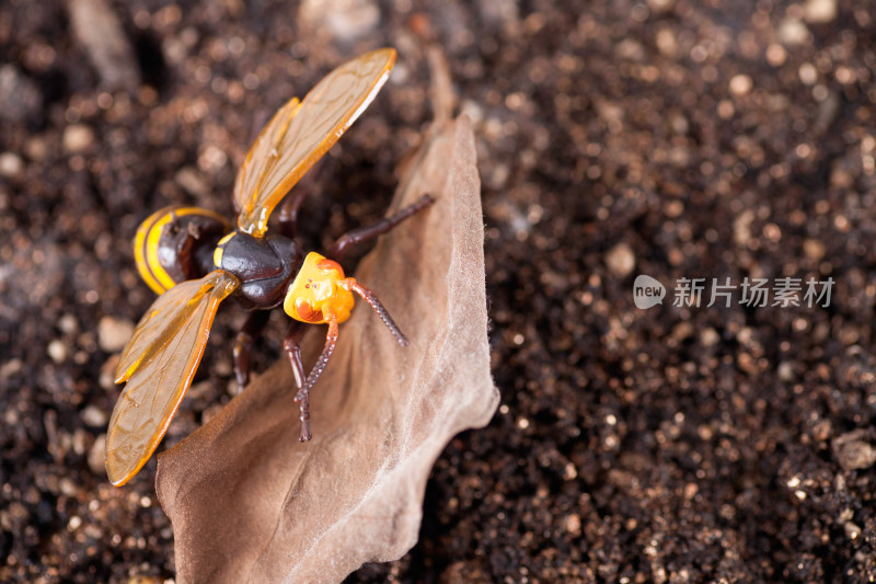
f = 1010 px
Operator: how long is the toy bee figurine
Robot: Approx. 78 mm.
